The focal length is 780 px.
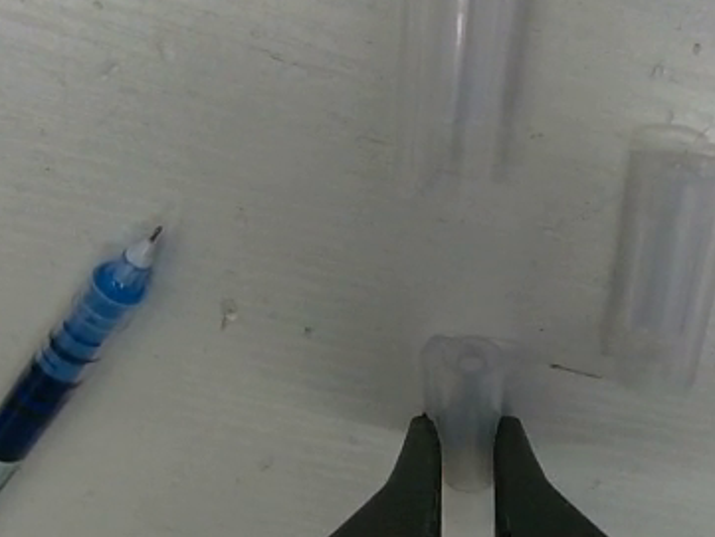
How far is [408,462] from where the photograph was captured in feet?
0.37

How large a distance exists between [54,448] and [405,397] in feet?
0.25

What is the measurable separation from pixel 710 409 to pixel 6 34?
0.428 ft

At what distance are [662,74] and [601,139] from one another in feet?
0.04

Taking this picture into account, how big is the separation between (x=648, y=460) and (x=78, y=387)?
0.11 m

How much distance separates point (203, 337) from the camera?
0.15 metres

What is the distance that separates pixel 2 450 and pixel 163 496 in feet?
0.11

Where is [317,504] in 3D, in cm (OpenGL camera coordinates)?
(-0.8, -5.0, -16.7)

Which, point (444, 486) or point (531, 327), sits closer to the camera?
point (444, 486)

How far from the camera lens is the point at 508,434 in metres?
0.13

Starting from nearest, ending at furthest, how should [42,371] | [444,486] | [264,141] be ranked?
[444,486] < [264,141] < [42,371]

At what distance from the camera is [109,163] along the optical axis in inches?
5.19

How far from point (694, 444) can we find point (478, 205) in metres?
0.07

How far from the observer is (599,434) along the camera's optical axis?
0.14m

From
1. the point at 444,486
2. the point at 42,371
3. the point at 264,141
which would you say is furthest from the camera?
the point at 42,371

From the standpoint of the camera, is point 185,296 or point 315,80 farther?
point 185,296

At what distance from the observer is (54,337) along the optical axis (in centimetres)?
14.7

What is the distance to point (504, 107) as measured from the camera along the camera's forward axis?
11.4 centimetres

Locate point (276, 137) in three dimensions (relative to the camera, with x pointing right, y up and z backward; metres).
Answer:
(-0.012, 0.020, -0.124)

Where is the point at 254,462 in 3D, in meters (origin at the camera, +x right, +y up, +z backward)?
(-0.021, -0.040, -0.164)

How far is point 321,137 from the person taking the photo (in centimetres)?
12.2

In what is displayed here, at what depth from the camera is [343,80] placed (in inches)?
4.59

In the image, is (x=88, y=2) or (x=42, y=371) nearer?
(x=88, y=2)
